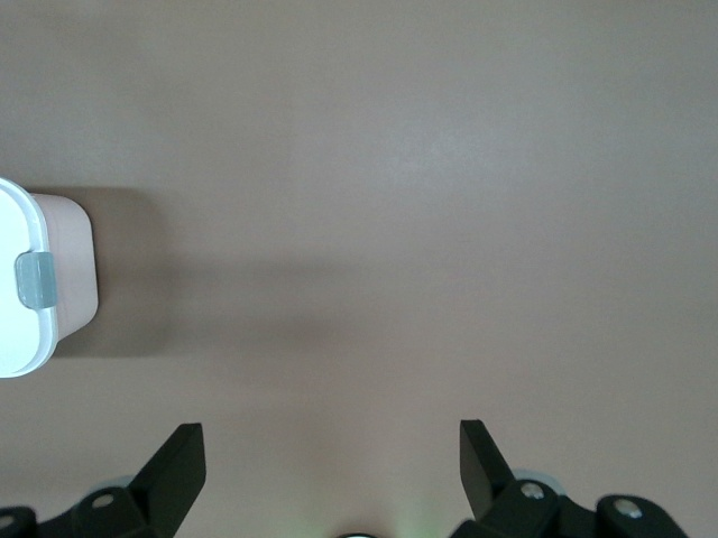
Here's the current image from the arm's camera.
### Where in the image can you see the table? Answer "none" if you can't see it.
(333, 448)

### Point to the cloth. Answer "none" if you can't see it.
none

